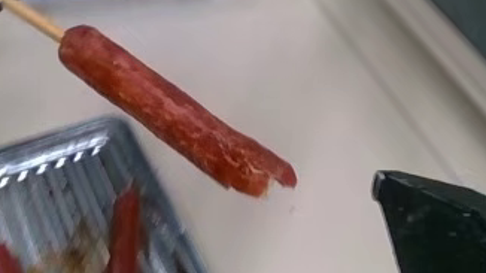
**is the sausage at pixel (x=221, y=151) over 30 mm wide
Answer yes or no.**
No

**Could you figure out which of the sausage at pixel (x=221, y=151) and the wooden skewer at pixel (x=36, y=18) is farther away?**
The wooden skewer

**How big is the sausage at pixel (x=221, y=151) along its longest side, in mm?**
87 mm

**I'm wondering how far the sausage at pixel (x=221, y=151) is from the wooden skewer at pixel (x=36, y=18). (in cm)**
10.5 cm

